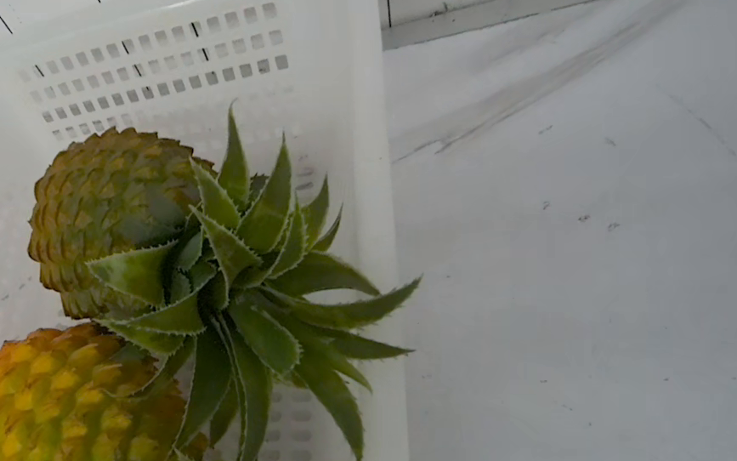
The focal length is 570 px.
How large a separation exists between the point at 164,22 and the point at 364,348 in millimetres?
227

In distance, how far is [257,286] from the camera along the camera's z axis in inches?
7.51

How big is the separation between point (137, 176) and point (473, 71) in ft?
0.77

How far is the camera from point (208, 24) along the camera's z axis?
32.4 cm

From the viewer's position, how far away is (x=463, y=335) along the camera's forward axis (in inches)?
12.09

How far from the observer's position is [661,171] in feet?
1.12

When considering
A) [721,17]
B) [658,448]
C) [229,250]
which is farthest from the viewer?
[721,17]

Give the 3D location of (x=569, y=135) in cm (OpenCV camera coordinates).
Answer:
(10.3, -4.5, 36.1)

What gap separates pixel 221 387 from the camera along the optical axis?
0.620ft

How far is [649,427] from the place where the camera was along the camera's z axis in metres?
0.28

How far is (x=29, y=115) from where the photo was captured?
357 millimetres

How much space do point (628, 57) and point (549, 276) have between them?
136 millimetres

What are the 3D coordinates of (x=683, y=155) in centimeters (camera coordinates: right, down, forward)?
(14.9, -3.1, 34.4)

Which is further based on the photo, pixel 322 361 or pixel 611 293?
pixel 611 293

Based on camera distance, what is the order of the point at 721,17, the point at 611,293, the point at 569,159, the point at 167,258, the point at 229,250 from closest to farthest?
the point at 229,250, the point at 167,258, the point at 611,293, the point at 569,159, the point at 721,17

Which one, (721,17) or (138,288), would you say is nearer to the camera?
(138,288)

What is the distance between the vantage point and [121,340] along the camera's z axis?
226 mm

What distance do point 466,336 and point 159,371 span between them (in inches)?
6.39

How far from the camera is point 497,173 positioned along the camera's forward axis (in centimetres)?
35.3

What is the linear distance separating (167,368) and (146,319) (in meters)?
0.03

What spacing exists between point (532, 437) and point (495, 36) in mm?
235

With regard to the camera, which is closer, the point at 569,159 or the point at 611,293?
the point at 611,293

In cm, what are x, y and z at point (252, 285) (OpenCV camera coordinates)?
(-4.0, 1.7, 19.0)
